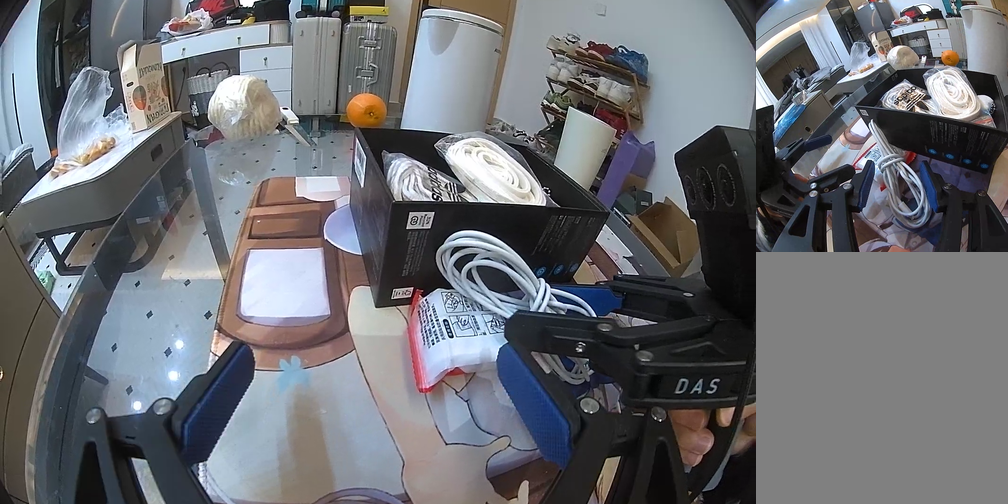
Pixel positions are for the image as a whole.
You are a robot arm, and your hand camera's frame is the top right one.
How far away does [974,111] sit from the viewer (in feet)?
0.324

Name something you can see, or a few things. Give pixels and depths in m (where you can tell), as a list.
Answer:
- open black cardboard box (958, 147): 0.093 m
- black logo card (906, 98): 0.161 m
- coiled white charging cable (906, 186)

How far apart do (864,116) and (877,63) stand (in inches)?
45.64

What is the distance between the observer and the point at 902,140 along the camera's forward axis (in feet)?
0.488

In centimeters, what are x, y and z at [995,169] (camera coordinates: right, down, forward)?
(13.7, 5.1, 8.6)

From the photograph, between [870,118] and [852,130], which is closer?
[870,118]

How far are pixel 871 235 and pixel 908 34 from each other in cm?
245.1

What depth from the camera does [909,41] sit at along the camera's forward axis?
169.2 cm

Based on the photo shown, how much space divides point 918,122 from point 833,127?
0.275 metres

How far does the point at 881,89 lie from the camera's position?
0.187 meters

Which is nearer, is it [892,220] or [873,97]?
[892,220]

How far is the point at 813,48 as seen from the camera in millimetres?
2421

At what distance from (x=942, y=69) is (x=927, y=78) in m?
0.027

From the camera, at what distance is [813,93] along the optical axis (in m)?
0.690

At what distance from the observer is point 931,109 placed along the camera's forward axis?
14.4 cm

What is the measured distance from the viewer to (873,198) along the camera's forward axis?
0.132 metres

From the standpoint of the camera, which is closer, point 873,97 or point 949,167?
point 949,167

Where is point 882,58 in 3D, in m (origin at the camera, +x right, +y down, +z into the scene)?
(-0.016, -0.691, 1.075)
